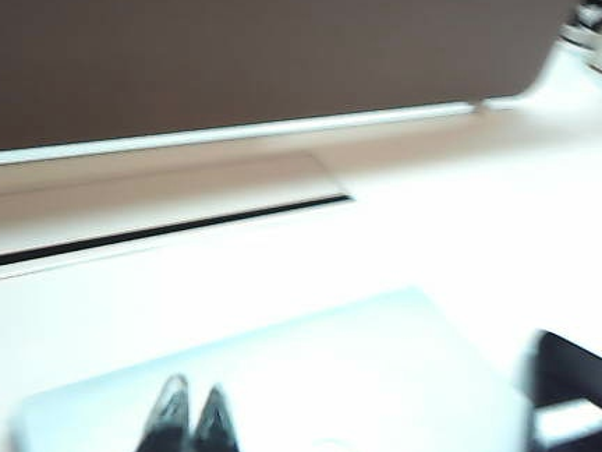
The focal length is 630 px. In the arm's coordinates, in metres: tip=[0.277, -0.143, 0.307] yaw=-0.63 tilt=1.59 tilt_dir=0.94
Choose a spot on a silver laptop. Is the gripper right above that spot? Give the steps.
Silver laptop: at (286, 410)
Going straight down, the gripper lands: below the picture
Gap right in the picture: about 0.060 m
Gap up in the picture: about 0.218 m
Picture right, in the arm's axes = (cos(yaw), sin(yaw)) = (cos(-0.63), sin(-0.63)) = (0.808, -0.589)
Picture up, in the arm's axes = (-sin(yaw), cos(yaw)) = (0.589, 0.808)
Move = gap right * picture right + gap up * picture up = 0.060 * (0.808, -0.589) + 0.218 * (0.589, 0.808) = (0.177, 0.141) m
Goal = tip + move = (0.277, -0.143) + (0.177, 0.141) = (0.454, -0.002) m
Length of the move = sqrt(0.177^2 + 0.141^2) = 0.226 m
Lined up (within 0.02 m)? 0.226 >= 0.02, so no
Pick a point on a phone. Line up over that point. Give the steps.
Phone: at (588, 417)
Going straight down, the gripper lands: below the picture
Gap right in the picture: about 0.272 m
Gap up in the picture: about 0.240 m
Picture right, in the arm's axes = (cos(yaw), sin(yaw)) = (cos(-0.63), sin(-0.63)) = (0.808, -0.589)
Picture up, in the arm's axes = (-sin(yaw), cos(yaw)) = (0.589, 0.808)
Move = gap right * picture right + gap up * picture up = 0.272 * (0.808, -0.589) + 0.240 * (0.589, 0.808) = (0.361, 0.034) m
Goal = tip + move = (0.277, -0.143) + (0.361, 0.034) = (0.638, -0.109) m
Length of the move = sqrt(0.361^2 + 0.034^2) = 0.363 m
Already lined up (within 0.02 m)? 0.363 >= 0.02, so no
